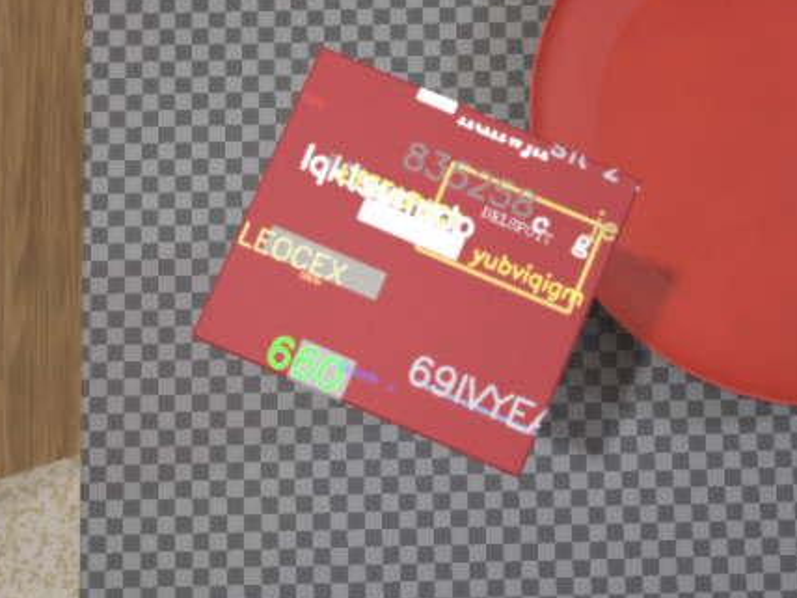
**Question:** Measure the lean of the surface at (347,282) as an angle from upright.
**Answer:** 90 deg

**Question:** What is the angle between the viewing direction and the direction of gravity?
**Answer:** 4 deg

